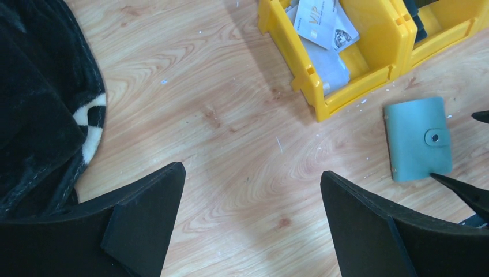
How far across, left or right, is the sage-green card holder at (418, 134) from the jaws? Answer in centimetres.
22.1 cm right
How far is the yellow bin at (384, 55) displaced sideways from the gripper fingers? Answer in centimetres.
16.2 cm right
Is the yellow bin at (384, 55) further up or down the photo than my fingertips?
Up
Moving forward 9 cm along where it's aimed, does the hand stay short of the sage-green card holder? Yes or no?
Yes
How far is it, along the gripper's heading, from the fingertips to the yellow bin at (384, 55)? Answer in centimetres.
19.5 cm
